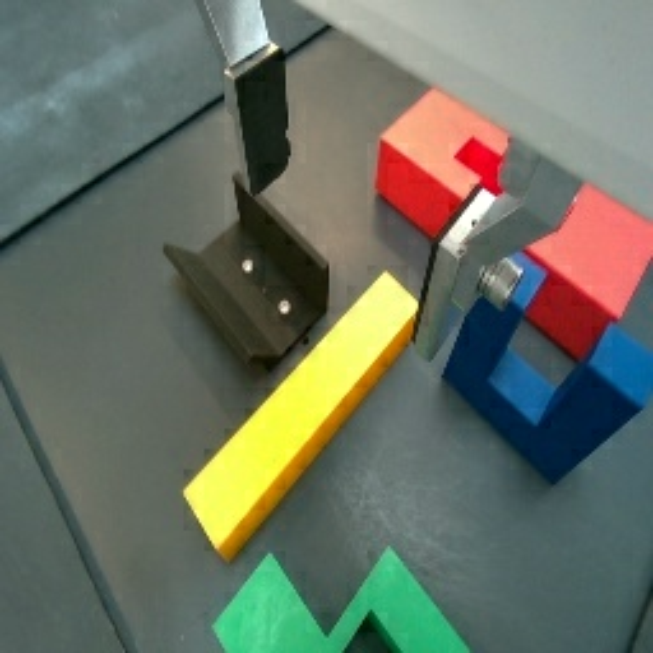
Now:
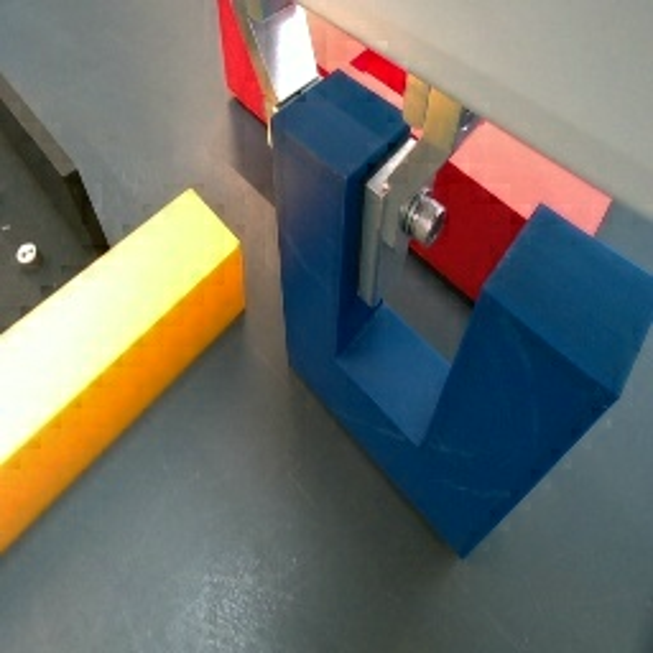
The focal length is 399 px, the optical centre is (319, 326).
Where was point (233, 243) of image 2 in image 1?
[415, 306]
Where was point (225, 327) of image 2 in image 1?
[400, 352]
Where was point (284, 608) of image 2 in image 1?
[455, 503]
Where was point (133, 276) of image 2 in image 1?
[366, 325]
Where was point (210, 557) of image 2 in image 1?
[412, 476]
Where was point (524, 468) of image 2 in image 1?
[590, 422]
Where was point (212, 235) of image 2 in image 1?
[403, 301]
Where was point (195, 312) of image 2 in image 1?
[394, 344]
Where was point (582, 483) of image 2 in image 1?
[623, 446]
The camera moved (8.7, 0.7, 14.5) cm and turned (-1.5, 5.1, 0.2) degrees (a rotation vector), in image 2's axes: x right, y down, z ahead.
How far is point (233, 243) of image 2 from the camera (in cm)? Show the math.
Match in image 1: (415, 306)
Lens distortion: small, but non-square pixels can throw off triangulation
Depth ≈ 17.7 cm
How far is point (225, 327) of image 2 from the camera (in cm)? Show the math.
Match in image 1: (400, 352)
Lens distortion: small
Without the rotation = (400, 352) rotated by (1.5, -5.1, -0.2) degrees = (364, 341)
Parallax in x = 364 − 225 = 139 px
Pixels from centre = 364 − 319 = 45 px
Depth = (focal length × move right − pixels from centre × move ahead) / parallax = (399 × 8.7 − 45 × 14.5) / 139 = (3471.3 − 652.5) / 139 = 2818.8 / 139 = 20.3 cm
